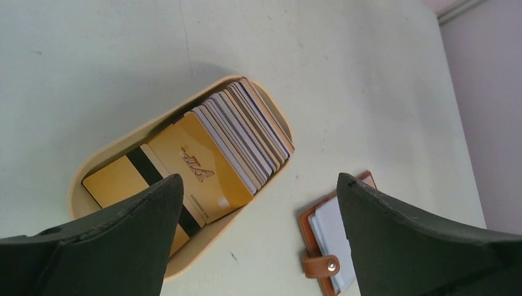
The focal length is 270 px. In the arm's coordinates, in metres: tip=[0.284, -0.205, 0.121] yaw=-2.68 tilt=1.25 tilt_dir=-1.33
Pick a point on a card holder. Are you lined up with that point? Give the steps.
Card holder: pixel (321, 266)
Going straight down, the gripper lands at: (200, 197)
Offset right in the image ≈ 0.137 m
Offset up in the image ≈ -0.063 m
Image right, in the arm's axes = (cos(yaw), sin(yaw)) = (cos(-2.68), sin(-2.68)) = (-0.895, -0.445)
Image up, in the arm's axes = (-sin(yaw), cos(yaw)) = (0.445, -0.895)
Move = offset right * image right + offset up * image up = 0.137 * (-0.895, -0.445) + (-0.063) * (0.445, -0.895) = (-0.151, -0.005) m
New position = tip + move = (0.284, -0.205) + (-0.151, -0.005) = (0.133, -0.210) m
Distance to move = sqrt((-0.151)^2 + (-0.005)^2) = 0.151 m
Lined up (within 0.02 m)? 0.151 >= 0.02, so no
